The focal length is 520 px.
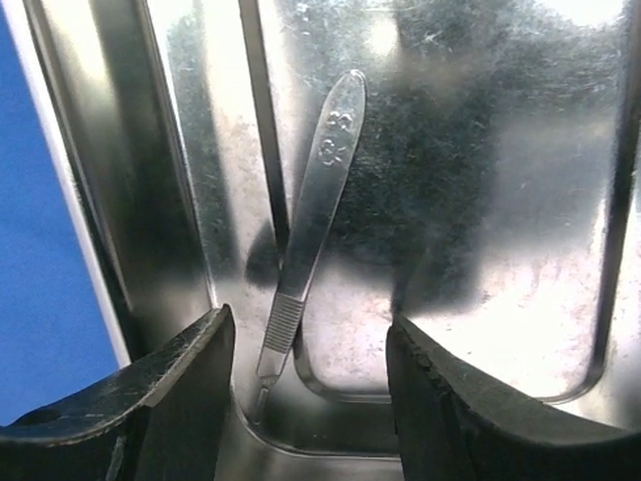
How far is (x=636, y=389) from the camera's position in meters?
0.152

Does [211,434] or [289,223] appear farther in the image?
[289,223]

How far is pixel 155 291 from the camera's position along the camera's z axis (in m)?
0.135

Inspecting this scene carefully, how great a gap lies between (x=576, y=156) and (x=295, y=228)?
76 millimetres

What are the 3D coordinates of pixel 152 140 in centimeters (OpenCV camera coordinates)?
(-4.4, -2.6, 13.6)

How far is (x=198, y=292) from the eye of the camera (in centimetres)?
15.8

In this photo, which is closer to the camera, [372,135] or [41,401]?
[372,135]

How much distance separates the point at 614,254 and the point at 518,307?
28mm

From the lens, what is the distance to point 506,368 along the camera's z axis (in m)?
0.156

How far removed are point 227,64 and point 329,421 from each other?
0.119 m

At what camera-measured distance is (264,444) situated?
181 millimetres

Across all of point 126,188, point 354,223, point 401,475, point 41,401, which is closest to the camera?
point 126,188

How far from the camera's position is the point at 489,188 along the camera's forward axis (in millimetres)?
135

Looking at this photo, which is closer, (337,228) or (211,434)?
(211,434)

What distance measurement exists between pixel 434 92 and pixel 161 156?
0.073 m

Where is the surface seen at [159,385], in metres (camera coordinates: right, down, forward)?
(-0.029, 0.026, 0.090)

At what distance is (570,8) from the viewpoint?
117 mm

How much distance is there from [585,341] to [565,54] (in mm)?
80

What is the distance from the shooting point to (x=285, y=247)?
0.497ft

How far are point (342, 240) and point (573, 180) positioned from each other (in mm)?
62

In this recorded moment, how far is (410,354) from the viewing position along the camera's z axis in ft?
0.374

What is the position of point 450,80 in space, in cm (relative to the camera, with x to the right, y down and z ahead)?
(3.2, -3.9, 12.7)

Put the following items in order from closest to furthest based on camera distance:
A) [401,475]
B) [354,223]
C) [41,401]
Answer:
1. [354,223]
2. [401,475]
3. [41,401]
